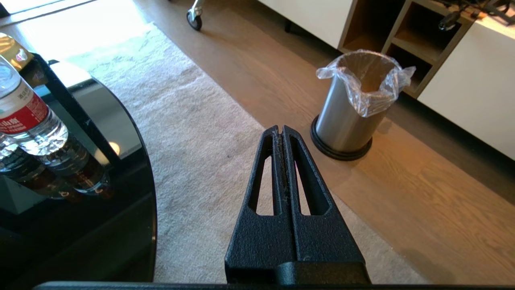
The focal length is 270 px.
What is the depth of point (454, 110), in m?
0.903
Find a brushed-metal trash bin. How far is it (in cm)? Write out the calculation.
Position in the image: (367, 73)
Edges: (319, 149), (378, 52)
Size in the image = √((378 - 319)² + (149 - 52)²) = 114 px
True size ≈ 37.1 cm
Depth = focal length × true size / size in the image = 270 × 37.1 / 114 = 87.9 cm
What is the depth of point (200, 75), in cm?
120.9
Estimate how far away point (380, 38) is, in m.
1.150
